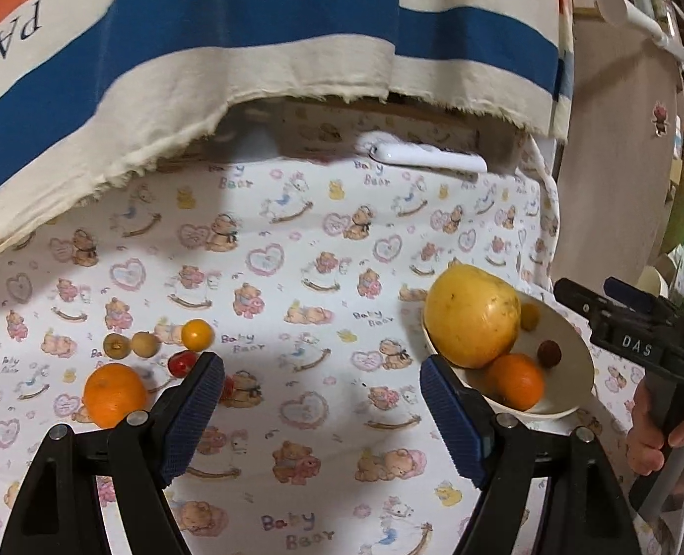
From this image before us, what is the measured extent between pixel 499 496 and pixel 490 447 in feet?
0.065

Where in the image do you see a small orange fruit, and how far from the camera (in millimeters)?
[197, 335], 228 millimeters

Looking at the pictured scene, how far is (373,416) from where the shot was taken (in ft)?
0.668

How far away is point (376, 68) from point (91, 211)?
0.245 m

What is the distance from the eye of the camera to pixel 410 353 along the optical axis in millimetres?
266

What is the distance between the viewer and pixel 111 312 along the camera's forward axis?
8.82 inches

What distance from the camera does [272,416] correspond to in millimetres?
194

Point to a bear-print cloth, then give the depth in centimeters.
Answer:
(302, 291), 30.2 centimeters

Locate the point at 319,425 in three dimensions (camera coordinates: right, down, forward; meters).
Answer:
(-0.014, 0.102, 0.192)

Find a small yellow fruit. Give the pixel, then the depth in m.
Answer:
[530, 316], 0.293 m

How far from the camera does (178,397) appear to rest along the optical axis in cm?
7.7

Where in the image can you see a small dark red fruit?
[548, 353]

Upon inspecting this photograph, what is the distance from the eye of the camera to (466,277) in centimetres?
22.9

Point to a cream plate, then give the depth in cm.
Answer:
[575, 366], 23.5 cm

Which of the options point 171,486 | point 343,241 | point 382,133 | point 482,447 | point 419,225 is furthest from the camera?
point 382,133

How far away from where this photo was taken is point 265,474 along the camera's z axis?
15.4 cm

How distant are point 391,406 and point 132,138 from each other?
0.235 m

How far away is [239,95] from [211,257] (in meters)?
0.141

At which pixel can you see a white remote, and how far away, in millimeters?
(426, 155), 286 millimeters

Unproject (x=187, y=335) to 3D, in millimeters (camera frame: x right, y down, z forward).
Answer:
(-126, 48, 225)

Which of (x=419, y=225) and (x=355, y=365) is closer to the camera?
(x=355, y=365)

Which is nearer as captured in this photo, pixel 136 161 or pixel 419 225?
pixel 136 161

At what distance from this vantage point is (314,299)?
1.010 ft
